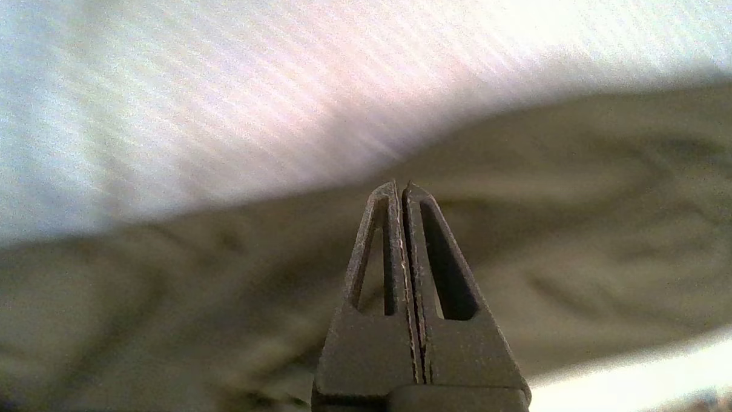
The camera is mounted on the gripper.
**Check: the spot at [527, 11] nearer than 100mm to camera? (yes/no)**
No

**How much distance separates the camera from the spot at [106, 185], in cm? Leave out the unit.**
15.5

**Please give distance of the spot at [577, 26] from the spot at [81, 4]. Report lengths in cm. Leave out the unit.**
23.7

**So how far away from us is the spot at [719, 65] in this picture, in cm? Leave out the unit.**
26.8

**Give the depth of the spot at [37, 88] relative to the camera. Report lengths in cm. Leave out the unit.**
13.8

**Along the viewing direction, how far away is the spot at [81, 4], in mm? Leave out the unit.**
136

